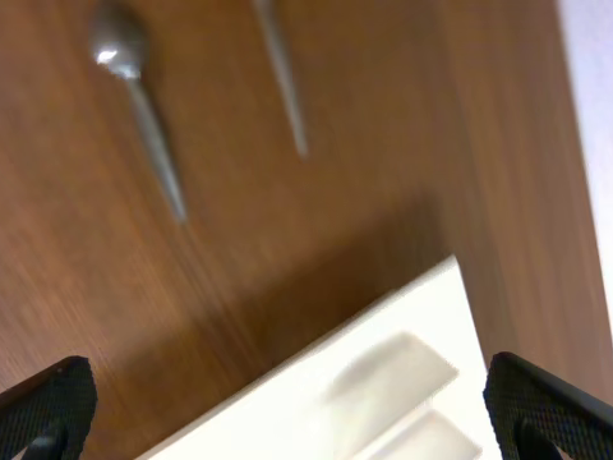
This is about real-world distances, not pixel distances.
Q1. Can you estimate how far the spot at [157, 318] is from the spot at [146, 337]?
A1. 1.4 cm

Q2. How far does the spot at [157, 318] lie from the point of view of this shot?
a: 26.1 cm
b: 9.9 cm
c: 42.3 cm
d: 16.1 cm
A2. a

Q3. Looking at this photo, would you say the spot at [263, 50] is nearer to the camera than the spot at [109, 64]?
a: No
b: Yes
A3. a

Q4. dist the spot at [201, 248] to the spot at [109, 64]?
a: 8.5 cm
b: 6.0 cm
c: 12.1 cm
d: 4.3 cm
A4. c

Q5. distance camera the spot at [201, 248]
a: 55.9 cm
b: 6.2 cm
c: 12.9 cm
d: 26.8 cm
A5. d

